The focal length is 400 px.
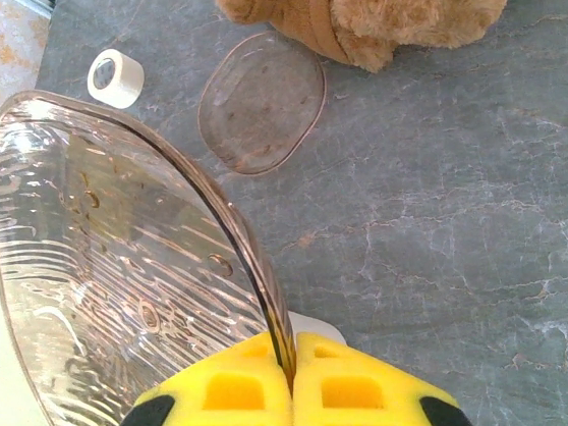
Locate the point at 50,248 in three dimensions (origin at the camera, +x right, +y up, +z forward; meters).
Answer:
(-0.088, -0.013, 0.153)

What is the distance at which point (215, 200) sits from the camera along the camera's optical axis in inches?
3.28

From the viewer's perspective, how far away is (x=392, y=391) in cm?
6.6

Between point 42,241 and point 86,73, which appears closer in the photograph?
point 42,241

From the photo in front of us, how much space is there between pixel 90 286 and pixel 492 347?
0.28 metres

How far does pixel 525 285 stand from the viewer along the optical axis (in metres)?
0.28

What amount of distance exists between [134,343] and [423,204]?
0.26 meters

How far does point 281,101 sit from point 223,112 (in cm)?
7.6

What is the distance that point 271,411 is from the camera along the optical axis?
61mm

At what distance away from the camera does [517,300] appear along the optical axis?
287 mm

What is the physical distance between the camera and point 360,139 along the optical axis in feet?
1.19

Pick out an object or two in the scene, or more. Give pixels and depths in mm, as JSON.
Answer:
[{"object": "teddy bear", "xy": [363, 2], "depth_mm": 273}, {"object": "countertop", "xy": [455, 216], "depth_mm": 315}]

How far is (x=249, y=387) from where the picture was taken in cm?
7.2

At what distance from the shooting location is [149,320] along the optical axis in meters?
0.14

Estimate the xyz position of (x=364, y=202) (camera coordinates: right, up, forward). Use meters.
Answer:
(0.072, 0.010, 0.354)

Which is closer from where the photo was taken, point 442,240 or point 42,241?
point 42,241

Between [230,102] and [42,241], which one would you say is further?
[230,102]

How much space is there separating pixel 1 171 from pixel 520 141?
0.33 meters
